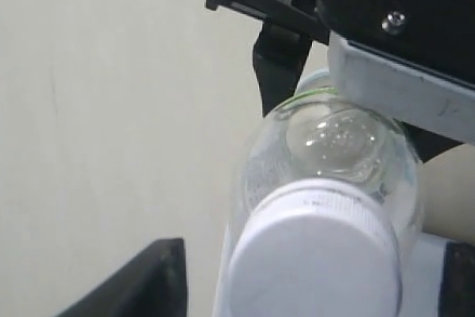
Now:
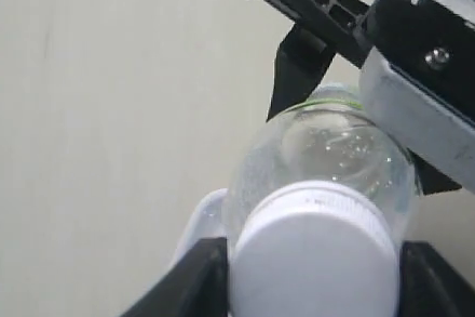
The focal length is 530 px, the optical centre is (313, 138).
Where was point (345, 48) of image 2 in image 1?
[316, 33]
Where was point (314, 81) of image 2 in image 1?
[296, 74]
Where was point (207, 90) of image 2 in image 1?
[213, 106]
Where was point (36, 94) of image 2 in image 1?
[61, 150]
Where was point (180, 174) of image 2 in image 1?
[209, 192]
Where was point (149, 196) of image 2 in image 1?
[185, 219]
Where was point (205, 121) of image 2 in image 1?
[219, 136]
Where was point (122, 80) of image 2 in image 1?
[134, 117]
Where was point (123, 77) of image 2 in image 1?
[134, 114]
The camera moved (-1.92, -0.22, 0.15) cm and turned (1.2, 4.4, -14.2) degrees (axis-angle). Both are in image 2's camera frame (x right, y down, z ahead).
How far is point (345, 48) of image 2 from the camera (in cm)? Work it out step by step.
In image 1: (316, 33)
Lens distortion: small
With the camera's turn undone = (316, 33) rotated by (-1.2, -4.4, 14.2) degrees = (300, 43)
Disparity in x = 300 - 345 = -45 px
Pixels from centre = 300 - 313 = -13 px
Depth = (focal length · move right - pixels from centre · move ahead) / disparity = (530 · (-1.92) - (-13) · 0.15) / (-45) = (-1017.6 - (-1.95)) / (-45) = -1015.65 / (-45) = 22.6 cm
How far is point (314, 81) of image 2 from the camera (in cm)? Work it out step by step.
In image 1: (296, 74)
Lens distortion: small
With the camera's turn undone = (296, 74) rotated by (-1.2, -4.4, 14.2) degrees = (271, 78)
Disparity in x = 271 - 314 = -43 px
Pixels from centre = 271 - 313 = -42 px
Depth = (focal length · move right - pixels from centre · move ahead) / disparity = (530 · (-1.92) - (-42) · 0.15) / (-43) = (-1017.6 - (-6.3)) / (-43) = -1011.3 / (-43) = 23.5 cm
